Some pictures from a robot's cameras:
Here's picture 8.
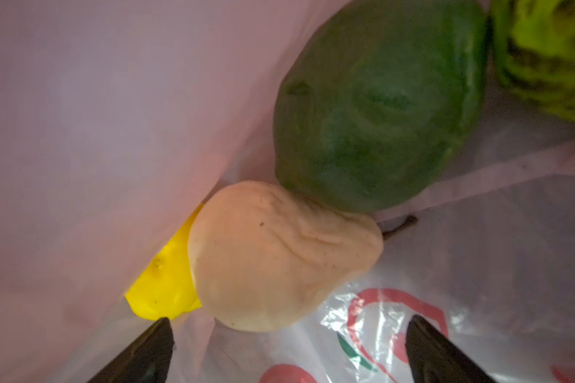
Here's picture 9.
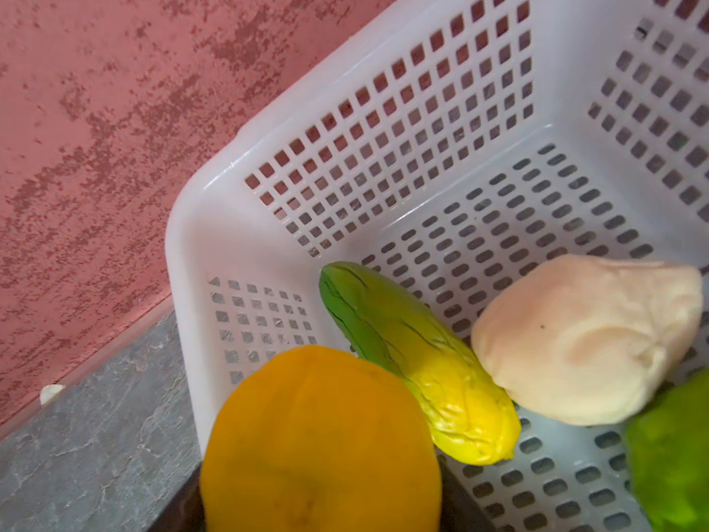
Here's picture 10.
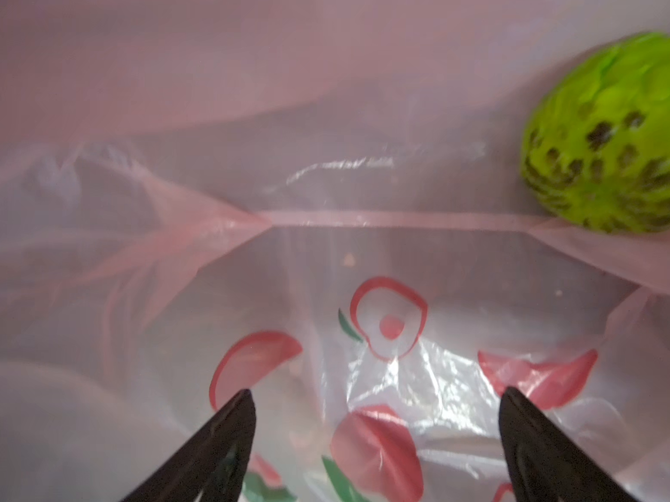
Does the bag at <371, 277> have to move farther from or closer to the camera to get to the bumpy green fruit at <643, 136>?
Closer.
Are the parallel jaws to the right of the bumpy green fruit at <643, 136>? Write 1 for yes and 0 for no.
0
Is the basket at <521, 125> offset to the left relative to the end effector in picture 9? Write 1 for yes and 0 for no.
0
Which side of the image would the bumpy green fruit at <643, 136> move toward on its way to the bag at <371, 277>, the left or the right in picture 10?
Left.
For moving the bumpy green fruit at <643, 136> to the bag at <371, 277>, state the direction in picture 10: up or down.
Down.
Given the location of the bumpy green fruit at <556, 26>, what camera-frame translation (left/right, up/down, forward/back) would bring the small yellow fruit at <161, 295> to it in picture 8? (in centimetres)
Right: 12.8 cm; up: 8.8 cm; back: 7.8 cm.
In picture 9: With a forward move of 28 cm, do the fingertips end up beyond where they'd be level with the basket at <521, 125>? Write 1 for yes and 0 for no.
1
